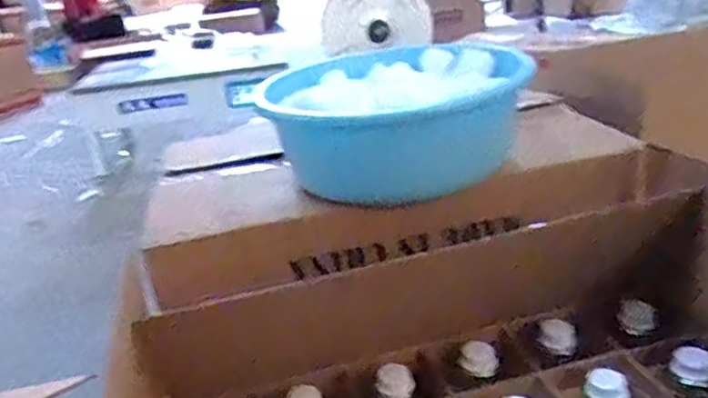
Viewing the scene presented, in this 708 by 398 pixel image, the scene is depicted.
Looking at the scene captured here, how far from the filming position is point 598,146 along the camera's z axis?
2.995 feet

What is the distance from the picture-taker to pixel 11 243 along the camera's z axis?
2271mm

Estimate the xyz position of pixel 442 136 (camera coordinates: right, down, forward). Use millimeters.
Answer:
(99, -70, 744)

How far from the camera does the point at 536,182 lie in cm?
87.9

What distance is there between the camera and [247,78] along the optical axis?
2.41 meters

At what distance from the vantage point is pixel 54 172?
2.60 meters

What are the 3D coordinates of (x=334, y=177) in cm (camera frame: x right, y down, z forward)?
(-2.4, -2.6, 80.2)

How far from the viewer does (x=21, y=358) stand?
81.24 inches

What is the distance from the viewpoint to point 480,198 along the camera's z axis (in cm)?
93.2

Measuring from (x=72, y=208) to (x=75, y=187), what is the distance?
0.11 m

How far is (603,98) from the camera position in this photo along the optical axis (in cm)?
123.3

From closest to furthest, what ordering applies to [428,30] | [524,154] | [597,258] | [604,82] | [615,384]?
[615,384], [597,258], [524,154], [604,82], [428,30]

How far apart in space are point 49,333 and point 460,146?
72.08 inches

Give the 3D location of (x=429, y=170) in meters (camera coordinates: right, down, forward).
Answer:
(0.088, -0.033, 0.774)

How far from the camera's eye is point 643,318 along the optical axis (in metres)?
0.82

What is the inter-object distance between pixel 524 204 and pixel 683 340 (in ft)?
0.84

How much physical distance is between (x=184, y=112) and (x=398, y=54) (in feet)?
6.03

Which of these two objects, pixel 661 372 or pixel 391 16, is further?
pixel 391 16

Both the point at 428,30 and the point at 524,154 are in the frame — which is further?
the point at 428,30

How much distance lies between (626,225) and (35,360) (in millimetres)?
1913

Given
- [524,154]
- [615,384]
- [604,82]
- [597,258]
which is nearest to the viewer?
[615,384]

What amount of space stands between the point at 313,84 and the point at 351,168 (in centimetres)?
16.1

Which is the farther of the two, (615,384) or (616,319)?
(616,319)
